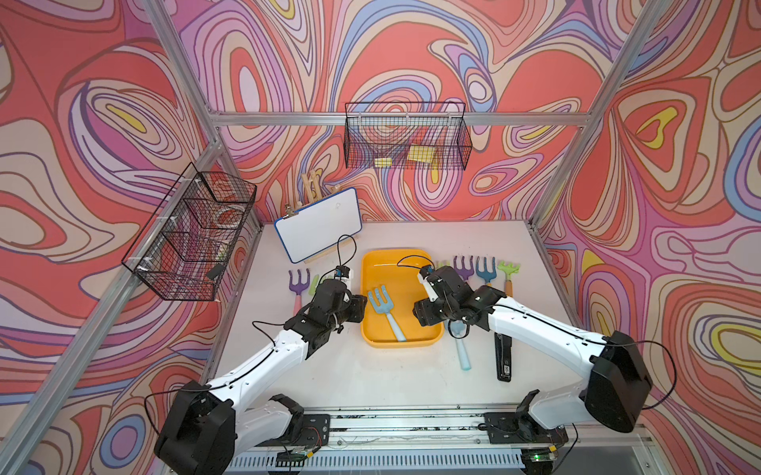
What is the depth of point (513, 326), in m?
0.529
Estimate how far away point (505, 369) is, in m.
0.818
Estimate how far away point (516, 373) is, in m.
0.836
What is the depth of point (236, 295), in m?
1.066
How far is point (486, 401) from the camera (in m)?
0.801
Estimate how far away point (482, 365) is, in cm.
85.5
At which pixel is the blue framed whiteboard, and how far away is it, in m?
(299, 232), 0.928 m
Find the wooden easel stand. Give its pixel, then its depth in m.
(311, 190), 0.928 m
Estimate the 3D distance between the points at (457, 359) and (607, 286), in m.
0.490
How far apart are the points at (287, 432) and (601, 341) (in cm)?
64.3
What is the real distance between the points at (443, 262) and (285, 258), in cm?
56.4
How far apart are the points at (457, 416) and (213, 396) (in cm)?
61.6
